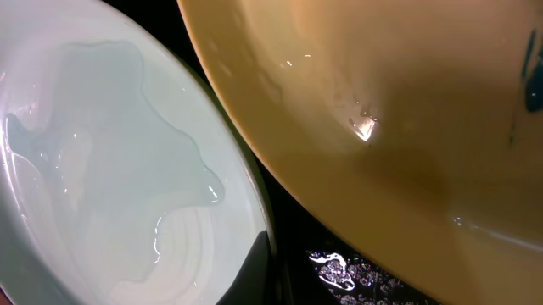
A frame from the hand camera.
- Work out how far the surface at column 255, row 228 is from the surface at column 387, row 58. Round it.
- 3 inches
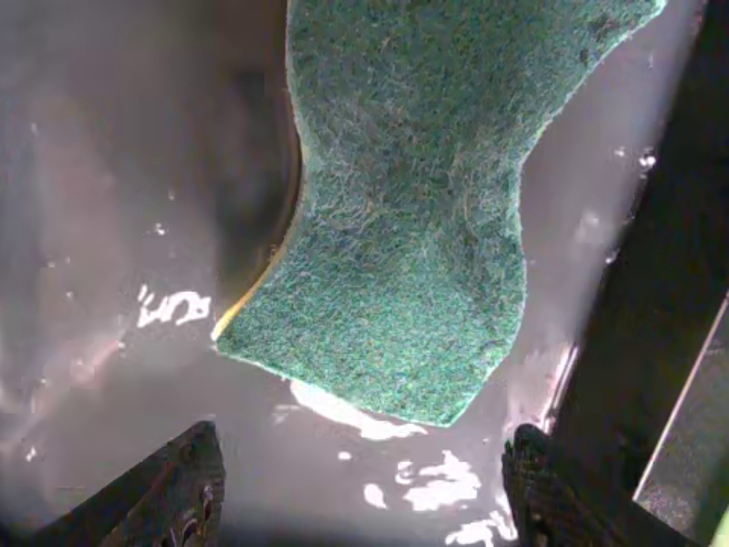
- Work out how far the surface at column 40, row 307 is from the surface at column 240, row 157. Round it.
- 3 inches
